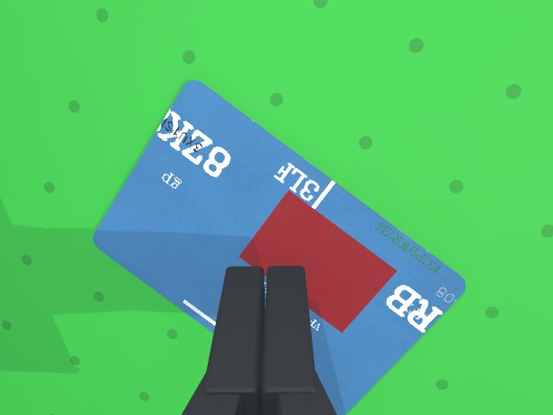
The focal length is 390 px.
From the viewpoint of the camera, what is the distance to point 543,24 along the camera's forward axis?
0.083 m

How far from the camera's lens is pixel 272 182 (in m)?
0.098

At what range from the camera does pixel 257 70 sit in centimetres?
9.4

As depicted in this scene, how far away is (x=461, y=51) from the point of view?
0.086 metres

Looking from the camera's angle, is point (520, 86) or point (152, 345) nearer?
point (520, 86)

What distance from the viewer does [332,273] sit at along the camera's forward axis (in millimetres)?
101

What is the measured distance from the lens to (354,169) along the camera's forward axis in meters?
0.095

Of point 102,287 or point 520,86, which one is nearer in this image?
point 520,86

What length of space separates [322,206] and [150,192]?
0.148 feet

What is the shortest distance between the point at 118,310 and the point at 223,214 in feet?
0.144

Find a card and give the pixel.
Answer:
[265, 217]

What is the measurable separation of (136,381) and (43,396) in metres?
0.033

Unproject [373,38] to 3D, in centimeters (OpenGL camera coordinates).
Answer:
(2.2, 3.8, -8.8)

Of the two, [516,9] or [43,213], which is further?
[43,213]

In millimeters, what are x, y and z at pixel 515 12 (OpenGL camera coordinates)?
(51, 42, -83)

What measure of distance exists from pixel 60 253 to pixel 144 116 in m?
0.048

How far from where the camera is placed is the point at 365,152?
0.094 meters

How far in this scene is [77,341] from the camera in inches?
4.63
